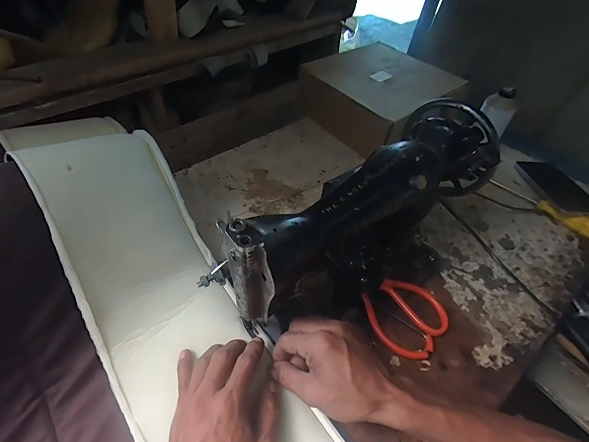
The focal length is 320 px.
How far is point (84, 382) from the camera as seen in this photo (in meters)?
0.345

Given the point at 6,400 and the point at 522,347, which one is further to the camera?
the point at 522,347

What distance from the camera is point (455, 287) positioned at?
46.3 cm

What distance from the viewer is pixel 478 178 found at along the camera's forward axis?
0.415m

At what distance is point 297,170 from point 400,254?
10.01 inches

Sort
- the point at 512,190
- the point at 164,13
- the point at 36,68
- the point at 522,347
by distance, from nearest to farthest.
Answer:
1. the point at 522,347
2. the point at 36,68
3. the point at 164,13
4. the point at 512,190

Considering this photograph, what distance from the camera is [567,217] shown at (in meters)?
0.542

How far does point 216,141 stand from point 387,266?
19.74 inches

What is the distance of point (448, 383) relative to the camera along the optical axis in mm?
376

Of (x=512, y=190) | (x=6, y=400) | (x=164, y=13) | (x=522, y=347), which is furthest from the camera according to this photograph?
(x=512, y=190)

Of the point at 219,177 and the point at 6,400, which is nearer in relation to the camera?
the point at 6,400

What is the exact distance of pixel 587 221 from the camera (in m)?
0.524

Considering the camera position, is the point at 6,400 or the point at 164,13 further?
the point at 164,13

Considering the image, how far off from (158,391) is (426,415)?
0.872ft

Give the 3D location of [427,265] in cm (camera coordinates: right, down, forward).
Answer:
(20.1, 6.8, 48.4)

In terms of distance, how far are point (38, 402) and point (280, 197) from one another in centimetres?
40.4

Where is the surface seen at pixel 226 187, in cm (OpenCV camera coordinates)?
(-12.1, -6.0, 57.0)

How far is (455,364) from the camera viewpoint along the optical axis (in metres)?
0.393

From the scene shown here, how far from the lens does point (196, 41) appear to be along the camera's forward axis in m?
0.608

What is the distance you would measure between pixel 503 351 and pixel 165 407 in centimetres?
40.3

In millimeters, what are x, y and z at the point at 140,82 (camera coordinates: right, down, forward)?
(-259, -232, 535)

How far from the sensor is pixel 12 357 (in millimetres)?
324

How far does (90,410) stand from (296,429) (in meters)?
0.214
